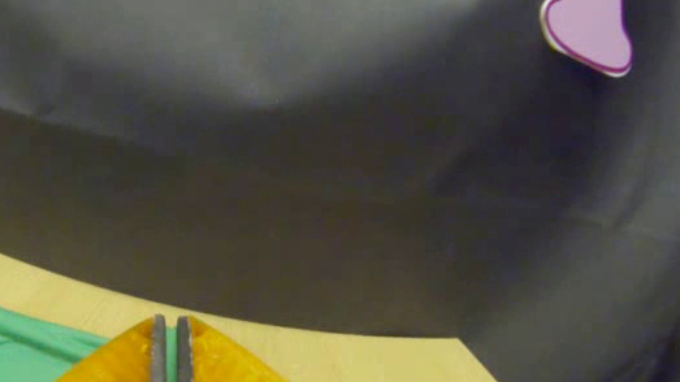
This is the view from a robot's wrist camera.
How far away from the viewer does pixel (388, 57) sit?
31.4cm
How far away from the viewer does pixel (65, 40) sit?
26.1cm
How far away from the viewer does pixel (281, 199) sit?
33.8cm
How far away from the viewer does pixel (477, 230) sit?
38.9cm
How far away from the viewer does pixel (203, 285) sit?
36.2cm
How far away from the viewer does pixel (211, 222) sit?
33.5cm
